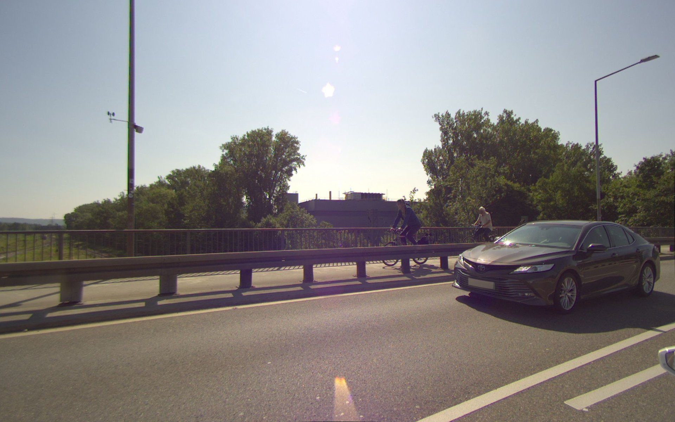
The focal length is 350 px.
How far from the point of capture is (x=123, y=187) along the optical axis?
319 inches

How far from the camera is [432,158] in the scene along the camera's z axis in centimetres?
7760

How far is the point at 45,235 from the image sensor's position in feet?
23.0

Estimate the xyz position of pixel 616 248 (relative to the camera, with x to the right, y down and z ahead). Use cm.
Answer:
(494, 61, 618)

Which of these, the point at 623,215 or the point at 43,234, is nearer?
the point at 43,234

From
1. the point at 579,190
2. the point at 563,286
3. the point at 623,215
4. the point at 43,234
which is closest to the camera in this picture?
the point at 563,286

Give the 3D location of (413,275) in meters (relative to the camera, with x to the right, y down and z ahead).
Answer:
(1.73, 1.40, 8.19)

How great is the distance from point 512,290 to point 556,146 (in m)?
76.9

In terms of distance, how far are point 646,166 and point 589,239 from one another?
130 feet

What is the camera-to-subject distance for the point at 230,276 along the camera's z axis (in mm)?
7921

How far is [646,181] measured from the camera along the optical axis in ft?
114

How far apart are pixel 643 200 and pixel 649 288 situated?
111 feet

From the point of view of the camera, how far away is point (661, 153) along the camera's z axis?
3831 cm

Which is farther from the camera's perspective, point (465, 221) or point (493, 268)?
point (465, 221)

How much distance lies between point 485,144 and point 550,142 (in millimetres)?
15054

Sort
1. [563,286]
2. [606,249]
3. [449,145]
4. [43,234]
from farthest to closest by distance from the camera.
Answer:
[449,145] → [43,234] → [606,249] → [563,286]

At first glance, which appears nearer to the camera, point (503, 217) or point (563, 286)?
point (563, 286)

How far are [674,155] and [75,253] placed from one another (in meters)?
48.8

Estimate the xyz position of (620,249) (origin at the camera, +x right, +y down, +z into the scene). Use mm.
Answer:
(5016, 614, 6192)

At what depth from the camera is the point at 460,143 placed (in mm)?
71726

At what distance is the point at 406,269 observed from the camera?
8.58 meters

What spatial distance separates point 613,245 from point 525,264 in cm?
165

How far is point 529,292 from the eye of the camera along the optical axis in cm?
590
